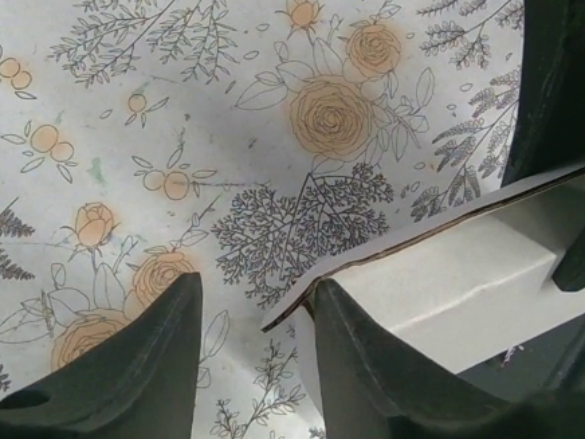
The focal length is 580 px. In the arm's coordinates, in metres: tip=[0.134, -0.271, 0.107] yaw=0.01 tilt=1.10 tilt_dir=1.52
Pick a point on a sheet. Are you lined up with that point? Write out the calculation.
Sheet: pixel (63, 94)
Where the gripper would land if lowered vertically: (237, 311)
Offset right in the image ~ -0.079 m
Offset up in the image ~ 0.094 m
Image right, in the arm's axes = (cos(yaw), sin(yaw)) = (cos(0.01), sin(0.01)) = (1.000, 0.010)
Image up, in the arm's axes = (-sin(yaw), cos(yaw)) = (-0.010, 1.000)
Move = offset right * image right + offset up * image up = -0.079 * (1.000, 0.010) + 0.094 * (-0.010, 1.000) = (-0.080, 0.093) m
Goal = tip + move = (0.134, -0.271) + (-0.080, 0.093) = (0.054, -0.178) m
Length of the move = sqrt((-0.080)**2 + 0.093**2) = 0.123 m
Lined up (within 0.02 m)? 0.123 >= 0.02, so no
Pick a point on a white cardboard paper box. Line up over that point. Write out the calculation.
White cardboard paper box: pixel (458, 290)
Where the gripper would land if lowered vertically: (237, 311)
Offset right in the image ~ 0.053 m
Offset up in the image ~ -0.001 m
Image right, in the arm's axes = (cos(yaw), sin(yaw)) = (cos(0.01), sin(0.01)) = (1.000, 0.010)
Image up, in the arm's axes = (-sin(yaw), cos(yaw)) = (-0.010, 1.000)
Move = offset right * image right + offset up * image up = 0.053 * (1.000, 0.010) + (-0.001) * (-0.010, 1.000) = (0.053, 0.000) m
Goal = tip + move = (0.134, -0.271) + (0.053, 0.000) = (0.187, -0.271) m
Length of the move = sqrt(0.053**2 + 0.000**2) = 0.053 m
Lined up before the move (within 0.02 m)? 0.053 >= 0.02, so no
